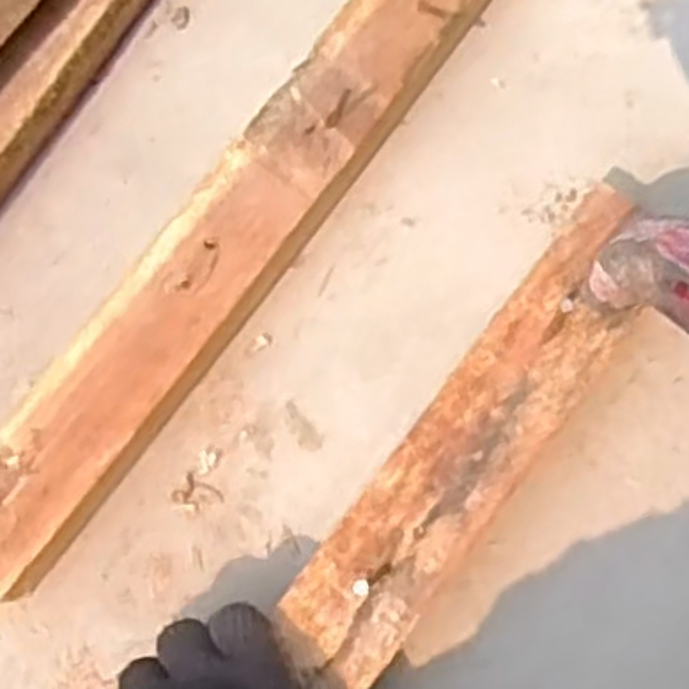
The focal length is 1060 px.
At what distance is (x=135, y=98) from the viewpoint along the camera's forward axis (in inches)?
23.01

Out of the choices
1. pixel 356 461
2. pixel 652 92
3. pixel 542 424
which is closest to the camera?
pixel 542 424

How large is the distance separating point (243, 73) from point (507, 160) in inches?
5.99

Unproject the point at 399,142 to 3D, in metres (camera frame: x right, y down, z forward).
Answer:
(0.030, -0.110, 0.583)

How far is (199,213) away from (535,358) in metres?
0.177

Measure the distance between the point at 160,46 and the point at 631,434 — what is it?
329 mm

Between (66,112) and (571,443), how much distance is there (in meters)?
0.315

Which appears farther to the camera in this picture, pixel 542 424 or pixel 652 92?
pixel 652 92

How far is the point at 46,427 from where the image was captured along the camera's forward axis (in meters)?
0.492

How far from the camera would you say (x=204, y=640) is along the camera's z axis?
1.473 feet

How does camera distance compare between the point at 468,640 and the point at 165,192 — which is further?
the point at 165,192

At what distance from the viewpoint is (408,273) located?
0.559 metres

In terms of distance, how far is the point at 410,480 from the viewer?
0.474 m

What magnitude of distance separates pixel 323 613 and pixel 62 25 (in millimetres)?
325

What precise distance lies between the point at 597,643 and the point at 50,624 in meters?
0.266

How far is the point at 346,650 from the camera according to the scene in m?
0.459

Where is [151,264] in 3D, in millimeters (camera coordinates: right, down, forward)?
(-93, -38, 515)

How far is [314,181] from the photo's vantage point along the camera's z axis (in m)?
0.531

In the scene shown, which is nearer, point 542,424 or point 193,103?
point 542,424

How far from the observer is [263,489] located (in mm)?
530

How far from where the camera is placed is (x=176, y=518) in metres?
0.524

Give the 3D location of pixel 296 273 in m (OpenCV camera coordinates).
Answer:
(-0.025, -0.037, 0.559)

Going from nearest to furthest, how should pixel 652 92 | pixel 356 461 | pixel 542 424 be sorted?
pixel 542 424 < pixel 356 461 < pixel 652 92
